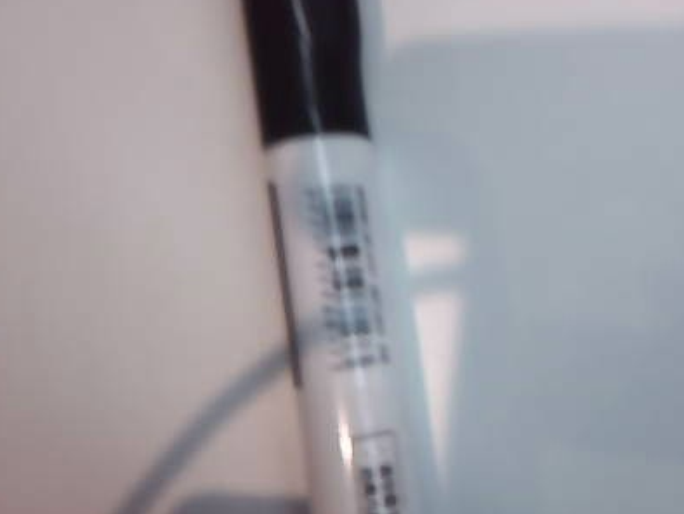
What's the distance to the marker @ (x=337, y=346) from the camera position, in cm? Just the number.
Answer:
9.8
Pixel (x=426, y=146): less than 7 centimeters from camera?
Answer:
nope
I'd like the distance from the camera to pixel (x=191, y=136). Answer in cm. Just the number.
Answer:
12.1
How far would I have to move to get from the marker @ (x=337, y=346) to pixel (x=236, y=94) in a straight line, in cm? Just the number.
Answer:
4.3
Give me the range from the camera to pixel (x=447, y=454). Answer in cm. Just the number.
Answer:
10.8
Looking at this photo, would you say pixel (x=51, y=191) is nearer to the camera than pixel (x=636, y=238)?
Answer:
nope
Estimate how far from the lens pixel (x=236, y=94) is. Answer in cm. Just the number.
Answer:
11.9
